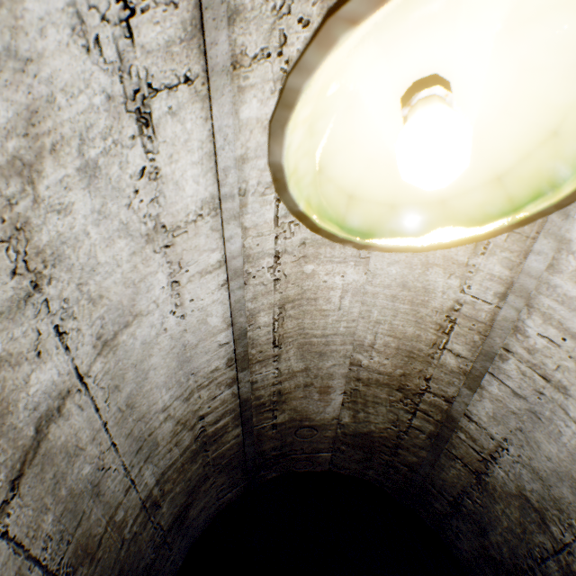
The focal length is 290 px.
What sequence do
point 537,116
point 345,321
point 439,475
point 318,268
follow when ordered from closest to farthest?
1. point 537,116
2. point 318,268
3. point 345,321
4. point 439,475

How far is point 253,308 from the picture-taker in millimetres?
977

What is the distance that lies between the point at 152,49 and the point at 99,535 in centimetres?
135

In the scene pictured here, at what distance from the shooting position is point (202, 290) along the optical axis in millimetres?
864

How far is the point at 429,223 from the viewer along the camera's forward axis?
600mm

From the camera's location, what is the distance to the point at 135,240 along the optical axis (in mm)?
698

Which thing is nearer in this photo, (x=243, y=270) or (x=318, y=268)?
(x=243, y=270)

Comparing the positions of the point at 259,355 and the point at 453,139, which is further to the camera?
the point at 259,355

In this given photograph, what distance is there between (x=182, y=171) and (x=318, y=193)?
13.8 inches

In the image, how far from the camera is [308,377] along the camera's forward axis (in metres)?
1.22

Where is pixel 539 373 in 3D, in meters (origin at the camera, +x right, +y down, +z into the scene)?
(0.78, 0.27, 0.90)

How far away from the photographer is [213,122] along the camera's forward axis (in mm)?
654

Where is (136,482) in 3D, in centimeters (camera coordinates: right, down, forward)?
(-53, 68, 101)

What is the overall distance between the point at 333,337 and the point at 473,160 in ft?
2.40

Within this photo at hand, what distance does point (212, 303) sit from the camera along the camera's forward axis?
2.97 ft

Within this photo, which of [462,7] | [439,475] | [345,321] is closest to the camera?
[462,7]

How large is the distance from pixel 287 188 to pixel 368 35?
215 millimetres

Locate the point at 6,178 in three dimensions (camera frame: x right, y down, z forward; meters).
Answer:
(-0.49, -0.19, 0.50)

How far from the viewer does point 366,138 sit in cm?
53

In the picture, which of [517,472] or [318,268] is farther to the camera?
[517,472]

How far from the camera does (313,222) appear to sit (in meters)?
0.56

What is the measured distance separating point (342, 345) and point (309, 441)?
668 millimetres

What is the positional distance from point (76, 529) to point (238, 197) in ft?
3.44
